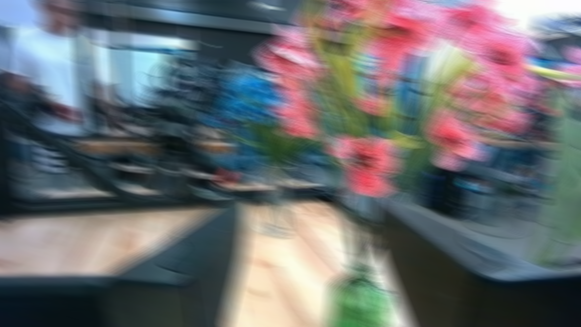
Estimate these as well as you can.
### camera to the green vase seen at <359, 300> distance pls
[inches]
13.7

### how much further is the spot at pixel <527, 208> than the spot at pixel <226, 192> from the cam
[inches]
96.8

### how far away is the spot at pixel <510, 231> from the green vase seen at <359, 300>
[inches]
128.3

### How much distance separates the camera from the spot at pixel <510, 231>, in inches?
113.0

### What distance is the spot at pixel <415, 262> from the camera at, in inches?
3.2

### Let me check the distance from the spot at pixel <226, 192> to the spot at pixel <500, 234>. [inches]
116.1

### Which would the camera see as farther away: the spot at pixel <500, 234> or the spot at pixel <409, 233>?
spot at pixel <500, 234>

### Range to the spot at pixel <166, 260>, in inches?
2.5

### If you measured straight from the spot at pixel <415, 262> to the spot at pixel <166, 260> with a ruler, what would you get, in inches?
2.4

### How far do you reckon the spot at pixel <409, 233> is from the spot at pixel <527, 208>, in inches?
160.6

